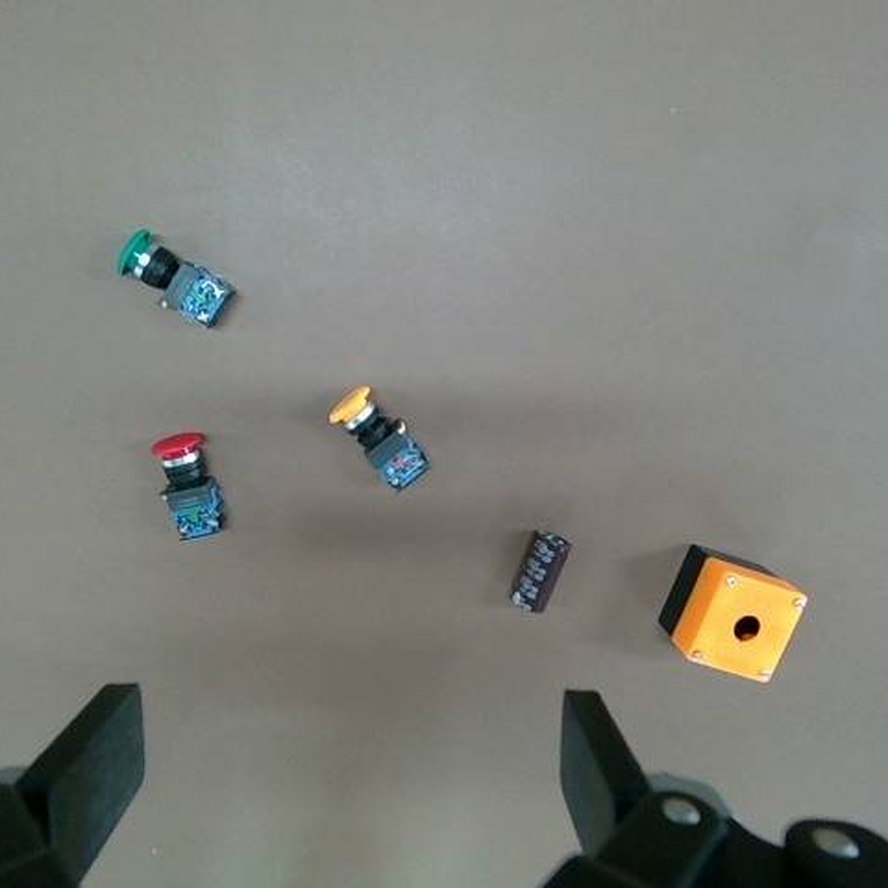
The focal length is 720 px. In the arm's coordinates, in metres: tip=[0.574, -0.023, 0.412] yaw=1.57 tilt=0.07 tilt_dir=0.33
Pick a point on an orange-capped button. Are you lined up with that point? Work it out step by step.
Orange-capped button: pixel (378, 437)
Spot straight below the gripper: (374, 433)
Error right in the picture ≈ 0.003 m
Error up in the picture ≈ -0.003 m
Picture right, in the arm's axes = (cos(yaw), sin(yaw)) = (cos(1.57), sin(1.57)) = (0.001, 1.000)
Picture up, in the arm's axes = (-sin(yaw), cos(yaw)) = (-1.000, 0.001)
Move = error right × picture right + error up × picture up = 0.003 × (0.001, 1.000) + (-0.003) × (-1.000, 0.001) = (0.003, 0.003) m
Goal = tip + move = (0.574, -0.023) + (0.003, 0.003) = (0.577, -0.020) m
Distance to move = √(0.003² + 0.003²) = 0.004 m
Lined up (within 0.02 m)? 0.004 < 0.02, so yes
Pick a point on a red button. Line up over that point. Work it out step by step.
Red button: pixel (184, 483)
Spot straight below the gripper: (374, 433)
Error right in the picture ≈ -0.148 m
Error up in the picture ≈ -0.037 m
Picture right, in the arm's axes = (cos(yaw), sin(yaw)) = (cos(1.57), sin(1.57)) = (0.001, 1.000)
Picture up, in the arm's axes = (-sin(yaw), cos(yaw)) = (-1.000, 0.001)
Move = error right × picture right + error up × picture up = -0.148 × (0.001, 1.000) + (-0.037) × (-1.000, 0.001) = (0.037, -0.148) m
Goal = tip + move = (0.574, -0.023) + (0.037, -0.148) = (0.611, -0.171) m
Distance to move = √(0.037² + (-0.148)²) = 0.153 m
Lined up before moving (within 0.02 m)? 0.153 ≥ 0.02, so no
